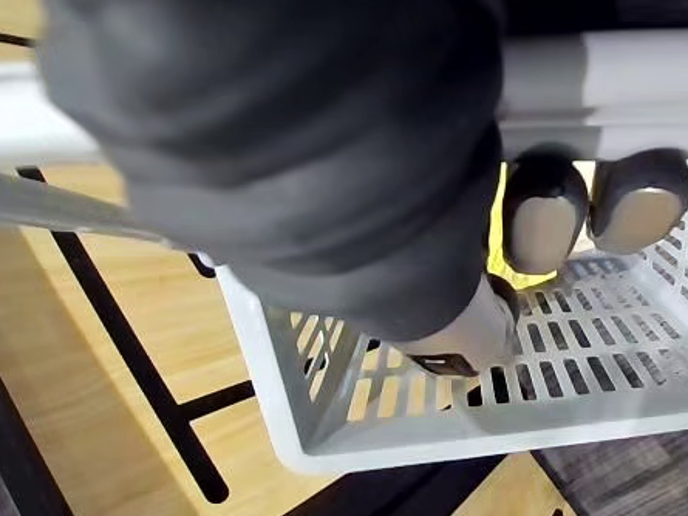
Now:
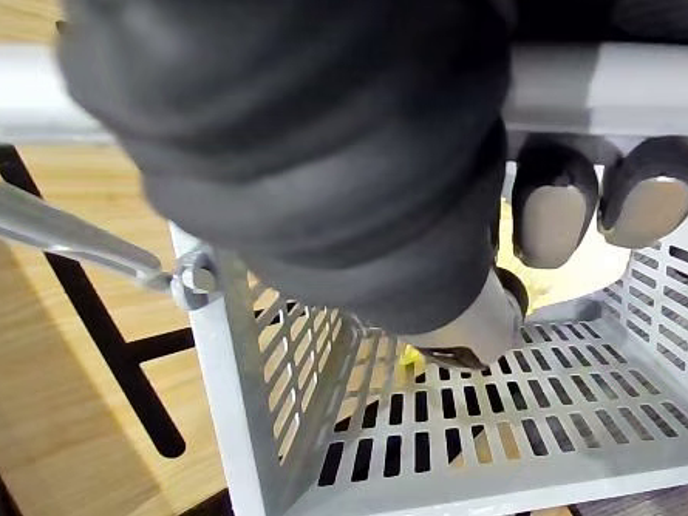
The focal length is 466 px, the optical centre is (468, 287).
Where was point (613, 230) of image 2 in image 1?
on the gripper
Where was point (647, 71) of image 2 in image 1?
moved
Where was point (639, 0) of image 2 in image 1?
on the gripper
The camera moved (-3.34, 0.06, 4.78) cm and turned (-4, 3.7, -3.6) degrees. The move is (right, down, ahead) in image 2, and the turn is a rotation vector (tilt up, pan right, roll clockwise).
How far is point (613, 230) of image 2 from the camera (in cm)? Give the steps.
In image 1: it moves with the camera, so can't triangulate
Estimated depth ≈ 10.3 cm
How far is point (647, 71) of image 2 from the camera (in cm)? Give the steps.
In image 1: it moved, so can't triangulate
Estimated depth ≈ 7.1 cm
